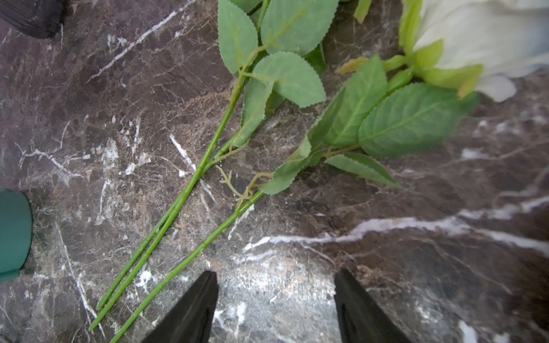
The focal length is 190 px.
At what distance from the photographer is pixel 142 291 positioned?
0.204 meters

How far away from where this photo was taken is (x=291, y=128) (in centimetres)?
15.4

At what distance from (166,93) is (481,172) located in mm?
267

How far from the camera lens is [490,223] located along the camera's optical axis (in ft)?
0.353

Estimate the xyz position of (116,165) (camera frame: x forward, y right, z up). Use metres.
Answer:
(0.232, -0.189, 0.007)

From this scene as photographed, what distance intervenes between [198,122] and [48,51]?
35.1 centimetres

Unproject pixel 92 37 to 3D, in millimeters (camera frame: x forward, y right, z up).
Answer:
(269, -252, 176)

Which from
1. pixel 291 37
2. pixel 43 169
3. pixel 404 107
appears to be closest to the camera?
pixel 404 107

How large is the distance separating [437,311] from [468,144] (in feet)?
0.309

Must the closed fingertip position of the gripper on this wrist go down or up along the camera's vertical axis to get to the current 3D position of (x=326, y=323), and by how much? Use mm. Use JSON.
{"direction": "down", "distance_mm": 49}

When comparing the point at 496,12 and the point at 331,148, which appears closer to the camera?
the point at 496,12

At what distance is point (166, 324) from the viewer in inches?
2.49

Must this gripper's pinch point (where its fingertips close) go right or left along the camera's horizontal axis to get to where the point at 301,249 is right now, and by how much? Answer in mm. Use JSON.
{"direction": "right", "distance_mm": 21}

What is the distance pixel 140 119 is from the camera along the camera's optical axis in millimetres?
221

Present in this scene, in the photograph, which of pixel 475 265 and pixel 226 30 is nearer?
pixel 475 265

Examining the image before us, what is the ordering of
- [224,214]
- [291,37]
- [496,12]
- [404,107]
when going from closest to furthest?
[496,12] → [404,107] → [291,37] → [224,214]

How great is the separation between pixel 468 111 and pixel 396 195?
0.183 ft

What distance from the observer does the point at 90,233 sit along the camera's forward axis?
0.243 metres

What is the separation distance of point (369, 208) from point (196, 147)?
0.158 metres

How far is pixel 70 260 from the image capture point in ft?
0.838

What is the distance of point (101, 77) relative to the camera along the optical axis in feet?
0.839

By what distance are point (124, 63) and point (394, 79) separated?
296 millimetres

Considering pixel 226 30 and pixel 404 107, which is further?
pixel 226 30

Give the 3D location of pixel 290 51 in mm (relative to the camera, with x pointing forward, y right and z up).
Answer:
(133, 13, 78)

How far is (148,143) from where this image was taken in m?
0.214

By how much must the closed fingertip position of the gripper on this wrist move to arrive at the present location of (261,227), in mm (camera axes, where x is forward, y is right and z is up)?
(63, -9, 8)

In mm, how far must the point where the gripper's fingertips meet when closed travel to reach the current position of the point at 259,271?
67
